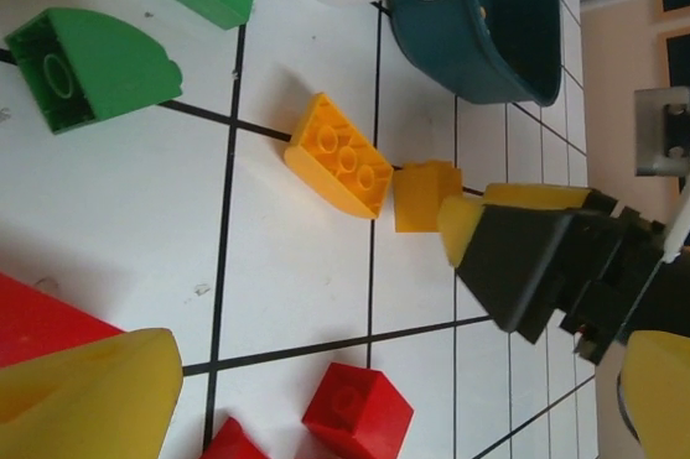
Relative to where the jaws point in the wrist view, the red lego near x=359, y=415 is 4.7 inches down.
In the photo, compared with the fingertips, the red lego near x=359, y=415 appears lower.
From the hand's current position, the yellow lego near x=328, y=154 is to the left.
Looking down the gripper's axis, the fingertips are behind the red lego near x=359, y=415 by 3.1 inches.
